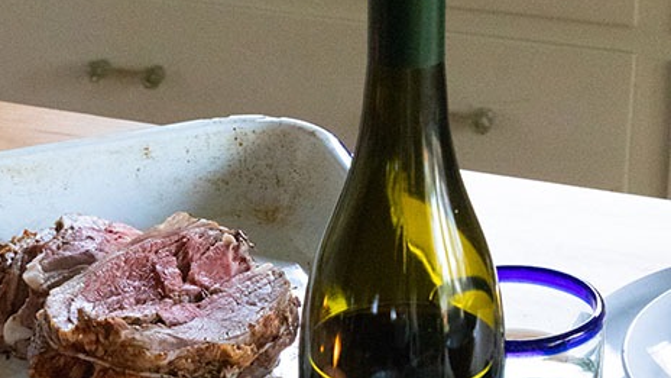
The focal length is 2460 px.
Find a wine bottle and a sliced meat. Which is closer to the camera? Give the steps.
Wine bottle: pixel (407, 301), depth ≈ 105.7 cm
Sliced meat: pixel (167, 322), depth ≈ 119.9 cm
Depths: 105.7 < 119.9
Answer: wine bottle
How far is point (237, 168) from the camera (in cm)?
139.8
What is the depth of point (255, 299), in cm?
121.4
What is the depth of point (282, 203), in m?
1.40
